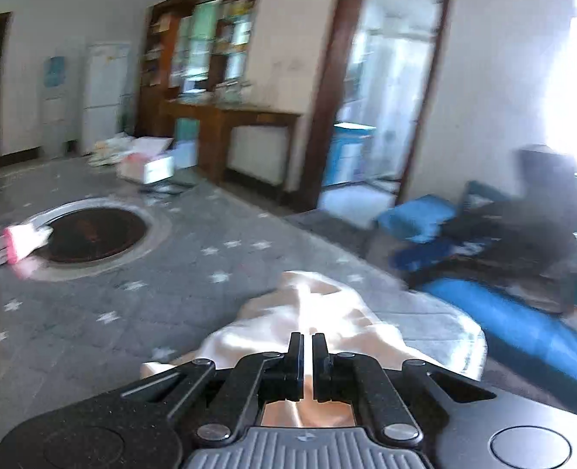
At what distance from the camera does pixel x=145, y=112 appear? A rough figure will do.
3.91m
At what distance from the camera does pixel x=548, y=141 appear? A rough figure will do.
1.29m
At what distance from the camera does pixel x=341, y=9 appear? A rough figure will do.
1.89m
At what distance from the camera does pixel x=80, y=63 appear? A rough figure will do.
3.07m
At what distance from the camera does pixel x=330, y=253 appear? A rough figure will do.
0.56m
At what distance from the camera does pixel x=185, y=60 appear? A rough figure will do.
3.70m
